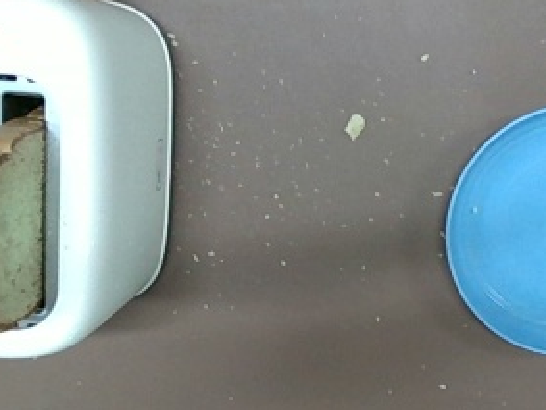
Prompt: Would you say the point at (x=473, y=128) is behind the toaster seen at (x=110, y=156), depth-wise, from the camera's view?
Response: yes

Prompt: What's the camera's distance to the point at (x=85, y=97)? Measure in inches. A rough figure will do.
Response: 17 inches

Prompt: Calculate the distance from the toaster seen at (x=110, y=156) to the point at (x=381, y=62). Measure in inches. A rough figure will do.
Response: 9 inches

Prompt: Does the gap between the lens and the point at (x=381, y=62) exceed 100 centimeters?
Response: no

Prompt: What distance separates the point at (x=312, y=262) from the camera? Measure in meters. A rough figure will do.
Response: 0.60 meters

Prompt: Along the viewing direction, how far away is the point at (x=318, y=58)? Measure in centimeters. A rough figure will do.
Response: 57 centimeters

